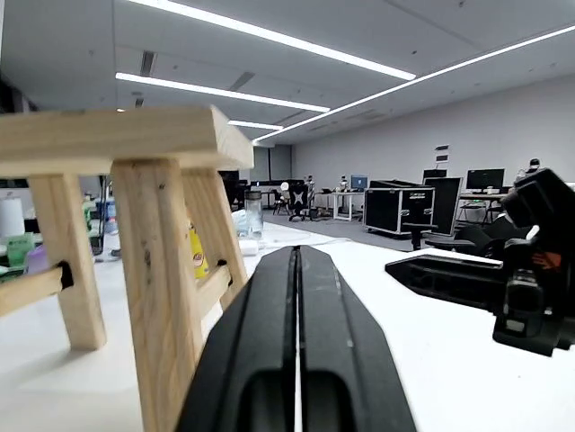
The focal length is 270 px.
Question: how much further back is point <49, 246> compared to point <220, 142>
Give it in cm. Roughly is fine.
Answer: 15 cm

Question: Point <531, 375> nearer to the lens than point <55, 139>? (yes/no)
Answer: no

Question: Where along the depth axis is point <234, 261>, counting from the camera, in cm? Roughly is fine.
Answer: 25 cm

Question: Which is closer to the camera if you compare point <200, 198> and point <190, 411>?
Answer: point <190, 411>

